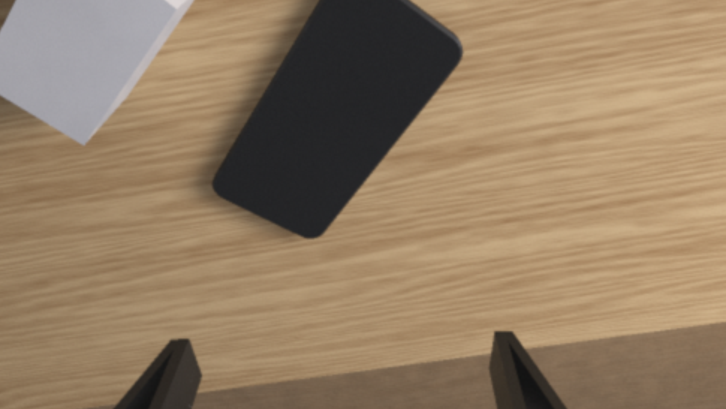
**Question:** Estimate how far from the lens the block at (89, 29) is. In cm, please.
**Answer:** The depth is 21.0 centimeters.

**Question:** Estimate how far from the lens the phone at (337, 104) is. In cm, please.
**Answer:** The depth is 27.6 centimeters.

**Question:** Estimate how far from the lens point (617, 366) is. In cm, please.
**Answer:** The depth is 161.2 centimeters.

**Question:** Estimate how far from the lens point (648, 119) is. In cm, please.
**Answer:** The depth is 28.9 centimeters.

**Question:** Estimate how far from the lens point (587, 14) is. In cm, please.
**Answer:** The depth is 25.5 centimeters.

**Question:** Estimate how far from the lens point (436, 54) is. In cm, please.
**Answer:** The depth is 26.0 centimeters.

